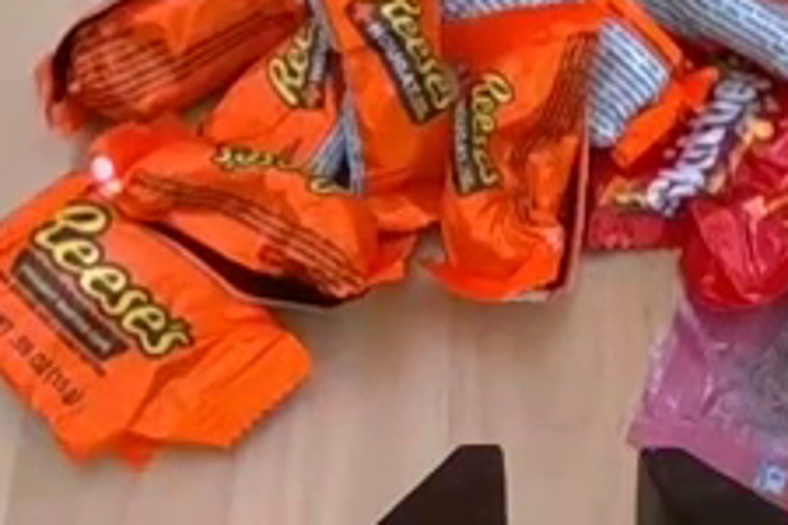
What would a ruler say the orange packet near (x=145, y=362) is, lengthwise?
I'd guess 7.0 centimeters.
Estimate the camera's range to the pinkish-mauve wrapper near (x=712, y=414).
About 26.3 centimeters.
Verify: width of the orange packet near (x=145, y=362) > 2 centimeters?
yep
If I'm looking through this camera, how far away is the orange packet near (x=145, y=362)?
Estimated at 24.1 centimeters.
